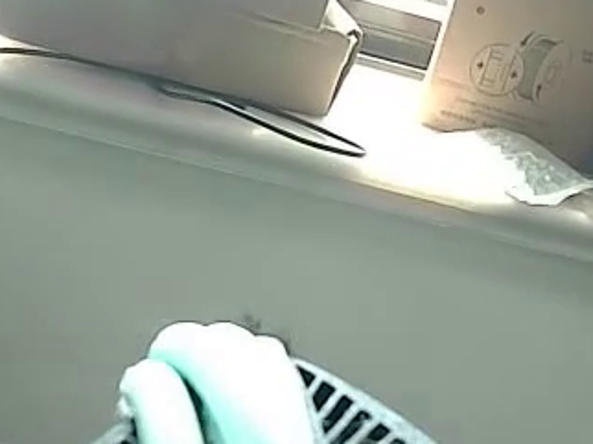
The depth of the surface at [282, 85] is 47 centimetres.
From the viewpoint of this photo, the surface at [409, 137] is 50 centimetres away.
Along the camera's viewing axis, the surface at [81, 185] is 45 centimetres out.
Seen from the camera, the surface at [341, 280] lies at a depth of 48 centimetres.
